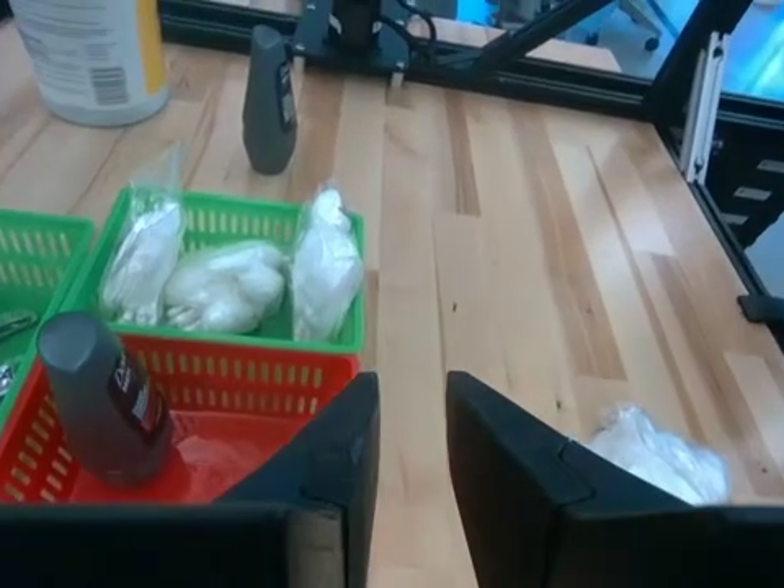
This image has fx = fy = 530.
What two moves in the plane perpendicular to the gripper's axis would put the TCP in line with the small dark bottle located at column 105, row 400? left: 11.5 cm, down: 5.3 cm
What is the remaining forward travel for the fingers to reach the small dark bottle located at column 105, row 400? 8.4 cm
